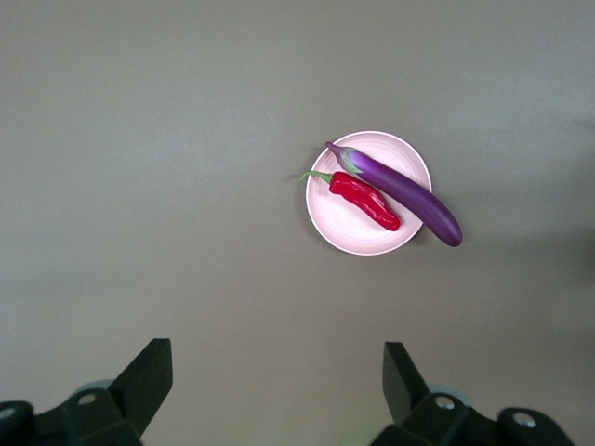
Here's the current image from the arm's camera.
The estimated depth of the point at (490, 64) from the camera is 55.6 cm.
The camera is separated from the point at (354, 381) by 65.6 cm.
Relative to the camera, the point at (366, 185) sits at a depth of 56.5 cm.
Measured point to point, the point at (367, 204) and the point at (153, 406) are 47.5 cm apart.
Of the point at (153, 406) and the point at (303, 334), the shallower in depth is the point at (153, 406).
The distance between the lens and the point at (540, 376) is 63.3 cm.
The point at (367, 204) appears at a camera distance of 56.9 cm.
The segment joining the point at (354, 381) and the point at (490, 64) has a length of 57.9 cm.
